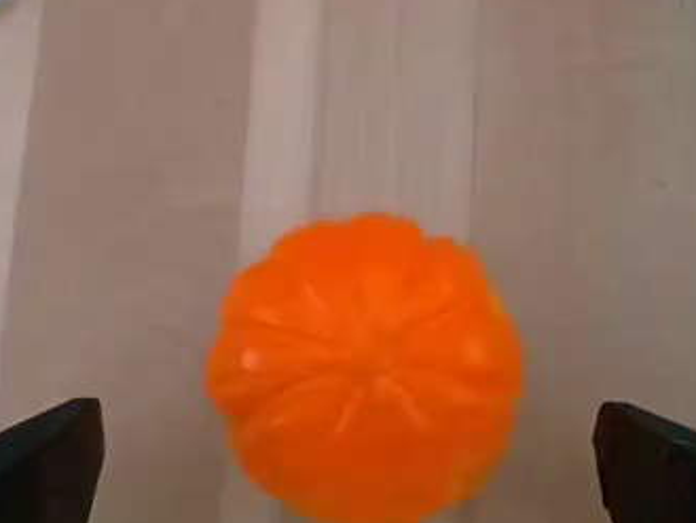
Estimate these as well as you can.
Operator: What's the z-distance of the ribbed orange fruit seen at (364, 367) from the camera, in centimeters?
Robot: approx. 9.6 cm
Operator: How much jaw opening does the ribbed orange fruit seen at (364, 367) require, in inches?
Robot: approx. 1.8 in
